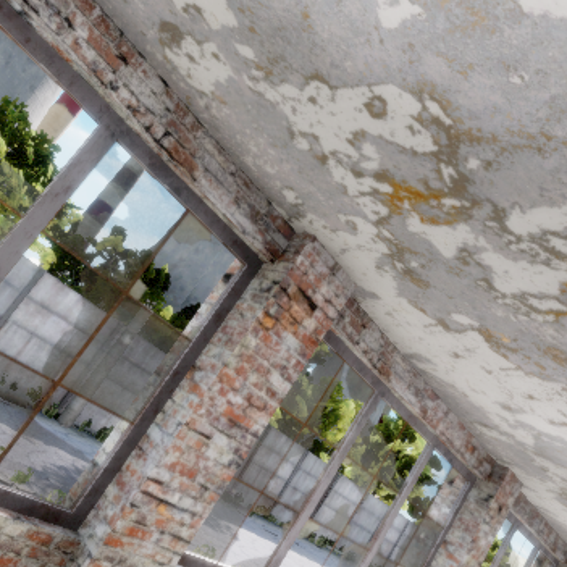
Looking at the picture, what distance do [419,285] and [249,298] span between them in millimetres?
1174

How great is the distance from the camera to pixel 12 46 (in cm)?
7520

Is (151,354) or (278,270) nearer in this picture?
(278,270)

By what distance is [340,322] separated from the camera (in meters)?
4.23

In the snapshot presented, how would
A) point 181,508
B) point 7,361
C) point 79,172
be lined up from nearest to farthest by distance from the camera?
1. point 79,172
2. point 181,508
3. point 7,361

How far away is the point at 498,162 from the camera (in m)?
2.03

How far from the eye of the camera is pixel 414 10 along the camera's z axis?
1.74 metres

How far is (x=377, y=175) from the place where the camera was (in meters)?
2.61

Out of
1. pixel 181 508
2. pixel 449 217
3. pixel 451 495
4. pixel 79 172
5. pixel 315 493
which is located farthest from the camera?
pixel 451 495

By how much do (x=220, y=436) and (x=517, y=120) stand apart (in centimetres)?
259

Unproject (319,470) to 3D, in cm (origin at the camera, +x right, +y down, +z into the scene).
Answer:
(185, 971, 2539)

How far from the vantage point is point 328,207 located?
3209 mm

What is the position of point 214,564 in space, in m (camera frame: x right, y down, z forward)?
(-0.56, 2.28, 3.94)

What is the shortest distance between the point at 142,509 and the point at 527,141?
2.91m

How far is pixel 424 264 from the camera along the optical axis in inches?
121

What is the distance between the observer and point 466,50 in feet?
5.69

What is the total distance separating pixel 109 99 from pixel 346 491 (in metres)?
27.0

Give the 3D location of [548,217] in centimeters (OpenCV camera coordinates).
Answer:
(109, -26, 210)

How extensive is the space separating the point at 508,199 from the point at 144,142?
2090 mm

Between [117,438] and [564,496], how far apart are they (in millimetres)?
5239

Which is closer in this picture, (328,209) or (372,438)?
(328,209)

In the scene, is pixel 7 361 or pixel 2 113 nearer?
pixel 7 361

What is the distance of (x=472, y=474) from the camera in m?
6.20
